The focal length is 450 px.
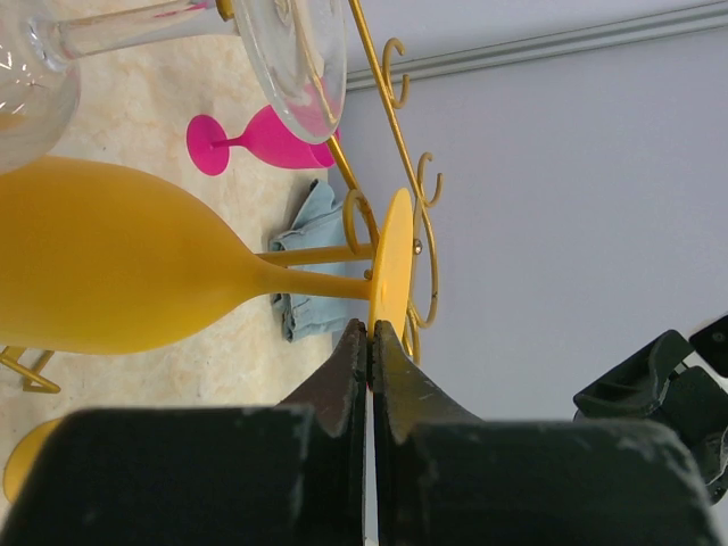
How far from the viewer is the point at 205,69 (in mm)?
555

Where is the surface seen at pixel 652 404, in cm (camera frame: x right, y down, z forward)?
(18.0, 8.3, 28.0)

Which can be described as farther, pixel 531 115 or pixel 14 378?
pixel 531 115

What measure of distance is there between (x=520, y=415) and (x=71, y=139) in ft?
2.501

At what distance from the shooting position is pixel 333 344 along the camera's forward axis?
2.890ft

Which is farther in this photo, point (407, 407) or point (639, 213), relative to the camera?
point (639, 213)

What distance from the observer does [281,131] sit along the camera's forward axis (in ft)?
1.565

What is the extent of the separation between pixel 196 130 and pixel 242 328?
26.7 cm

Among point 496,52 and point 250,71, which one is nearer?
point 250,71

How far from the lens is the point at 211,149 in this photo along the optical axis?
0.558 m

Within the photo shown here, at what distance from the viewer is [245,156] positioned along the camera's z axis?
2.061ft

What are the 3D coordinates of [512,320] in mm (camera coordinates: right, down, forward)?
(253, 82, 787)

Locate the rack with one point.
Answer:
(400, 141)

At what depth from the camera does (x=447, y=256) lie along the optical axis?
2.711 feet

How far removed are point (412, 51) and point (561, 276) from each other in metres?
0.477

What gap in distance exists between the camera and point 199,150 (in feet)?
1.776

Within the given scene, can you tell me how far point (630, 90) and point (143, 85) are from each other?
2.333 feet

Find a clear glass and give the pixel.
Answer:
(290, 44)

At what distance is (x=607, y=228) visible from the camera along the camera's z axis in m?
0.728
